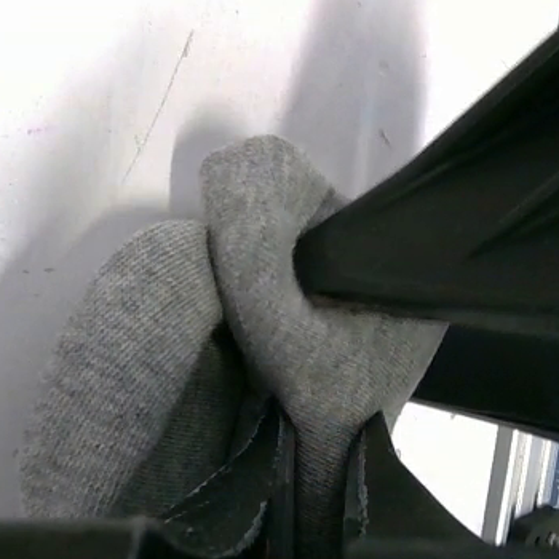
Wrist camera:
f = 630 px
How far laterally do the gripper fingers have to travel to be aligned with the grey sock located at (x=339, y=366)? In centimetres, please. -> 0.2 to the right
